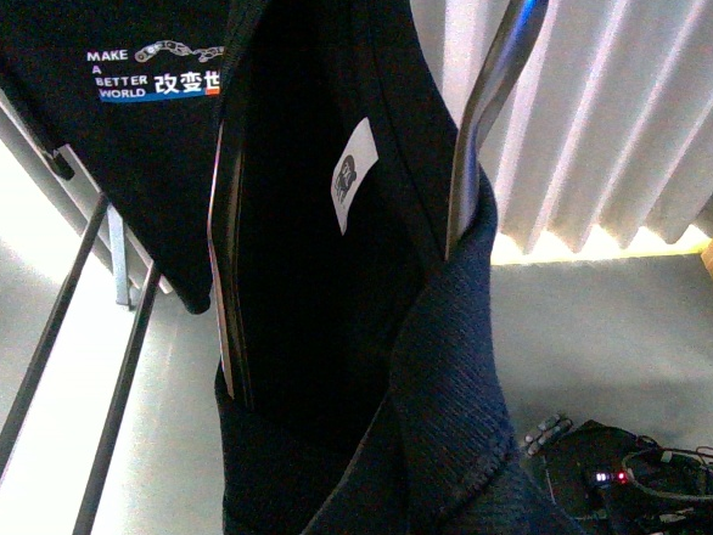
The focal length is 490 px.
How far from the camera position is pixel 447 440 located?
0.214ft

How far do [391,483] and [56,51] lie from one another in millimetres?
797

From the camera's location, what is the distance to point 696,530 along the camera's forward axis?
90.0 centimetres

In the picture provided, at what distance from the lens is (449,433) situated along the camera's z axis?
66 mm

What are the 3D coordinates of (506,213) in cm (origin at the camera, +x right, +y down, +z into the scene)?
(48.2, -17.3, 155.2)

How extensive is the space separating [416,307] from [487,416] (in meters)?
0.02

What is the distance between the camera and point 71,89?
71.2 cm

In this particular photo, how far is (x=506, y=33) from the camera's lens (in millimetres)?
74

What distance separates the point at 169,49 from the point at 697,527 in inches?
49.20

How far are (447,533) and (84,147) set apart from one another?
876 millimetres

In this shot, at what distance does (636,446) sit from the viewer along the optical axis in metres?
1.06

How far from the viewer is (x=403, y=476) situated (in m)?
0.06

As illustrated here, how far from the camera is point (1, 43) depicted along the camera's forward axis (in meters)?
0.64

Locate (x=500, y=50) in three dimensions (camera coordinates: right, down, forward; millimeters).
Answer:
(22, -33, 74)

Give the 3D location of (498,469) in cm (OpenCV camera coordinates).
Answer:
(1.9, 2.7, 6.2)

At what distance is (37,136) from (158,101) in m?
0.18

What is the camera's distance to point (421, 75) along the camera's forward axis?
106mm
